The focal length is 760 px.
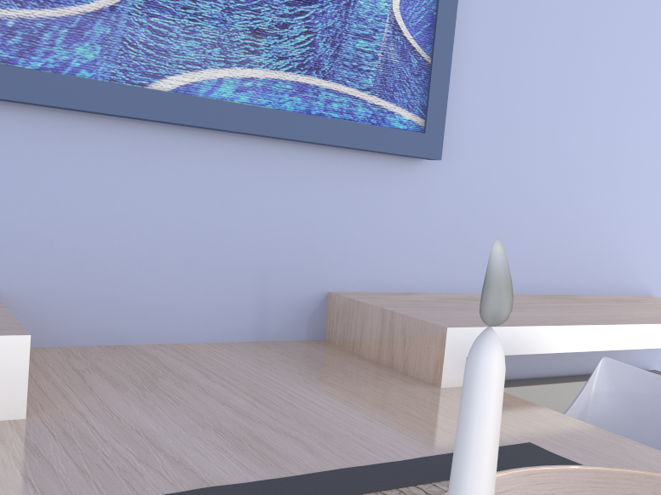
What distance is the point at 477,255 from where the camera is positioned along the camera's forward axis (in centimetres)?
211

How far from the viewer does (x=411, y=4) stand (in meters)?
1.82

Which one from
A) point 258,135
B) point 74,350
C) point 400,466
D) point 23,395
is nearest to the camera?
point 400,466

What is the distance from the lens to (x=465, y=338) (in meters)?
1.51

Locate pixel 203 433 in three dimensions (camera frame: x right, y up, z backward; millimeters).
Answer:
(-184, -269, -1094)

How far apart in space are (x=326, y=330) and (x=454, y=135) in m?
0.63

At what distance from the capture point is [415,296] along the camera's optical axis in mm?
1934

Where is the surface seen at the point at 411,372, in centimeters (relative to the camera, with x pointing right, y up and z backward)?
(17, -26, -157)

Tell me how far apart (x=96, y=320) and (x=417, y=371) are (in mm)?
676

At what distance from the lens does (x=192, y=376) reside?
4.63 feet

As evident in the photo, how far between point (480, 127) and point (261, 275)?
2.49ft

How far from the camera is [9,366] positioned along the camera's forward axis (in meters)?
1.07

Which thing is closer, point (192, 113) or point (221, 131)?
point (192, 113)

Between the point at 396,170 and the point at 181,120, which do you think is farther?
the point at 396,170

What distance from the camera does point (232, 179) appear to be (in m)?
1.71

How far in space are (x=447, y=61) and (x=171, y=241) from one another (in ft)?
2.69

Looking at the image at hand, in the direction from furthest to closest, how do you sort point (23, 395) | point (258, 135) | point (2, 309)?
point (258, 135)
point (2, 309)
point (23, 395)

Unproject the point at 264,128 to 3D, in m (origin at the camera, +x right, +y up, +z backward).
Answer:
(-0.14, 0.26, -1.66)

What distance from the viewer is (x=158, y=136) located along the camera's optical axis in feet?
5.30

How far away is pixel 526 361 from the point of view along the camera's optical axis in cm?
226

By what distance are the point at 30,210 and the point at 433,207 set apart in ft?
3.28

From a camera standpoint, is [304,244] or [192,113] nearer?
[192,113]

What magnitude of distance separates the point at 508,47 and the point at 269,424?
138 centimetres
